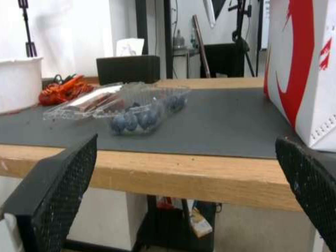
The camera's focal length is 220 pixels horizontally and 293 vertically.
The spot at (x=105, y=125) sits 364 mm from the camera.
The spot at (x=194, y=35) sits 2667 mm from the camera.
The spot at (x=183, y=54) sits 1864 mm from the camera.
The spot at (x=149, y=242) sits 1178 mm from the camera.
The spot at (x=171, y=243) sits 1151 mm from the camera.
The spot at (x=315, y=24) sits 222 mm from the camera.
